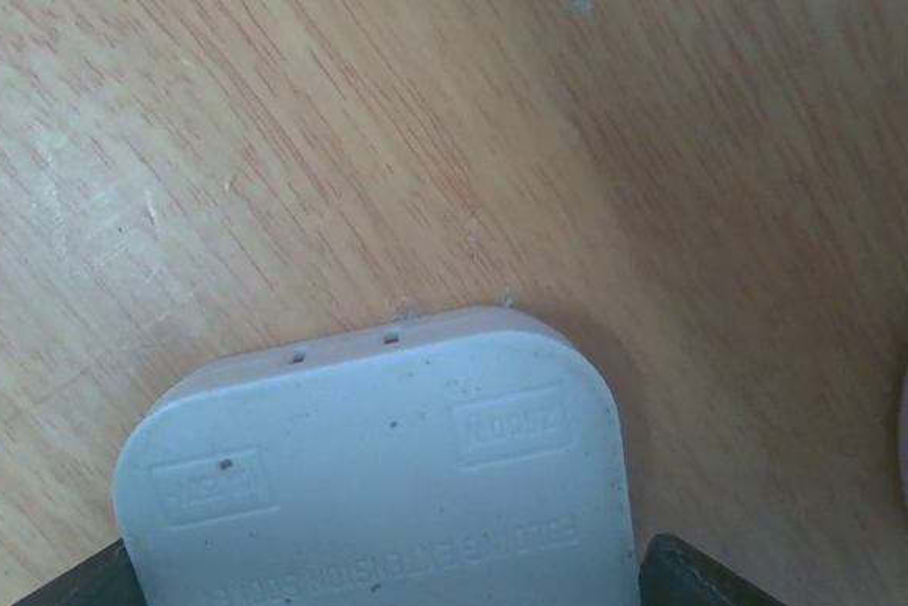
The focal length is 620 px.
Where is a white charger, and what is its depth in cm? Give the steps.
Position in the image: (377, 525)
Edge pixels: (139, 578), (625, 475)
Size in the image = sqrt((625 - 139)**2 + (578 - 475)**2) = 497 px
True size ~ 6.4 cm
Distance from the camera = focal length * true size / size in the image = 620 * 6.4 / 497 = 8.0 cm
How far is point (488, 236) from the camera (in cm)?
8.6
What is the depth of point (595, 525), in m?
0.08
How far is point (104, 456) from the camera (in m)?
0.09
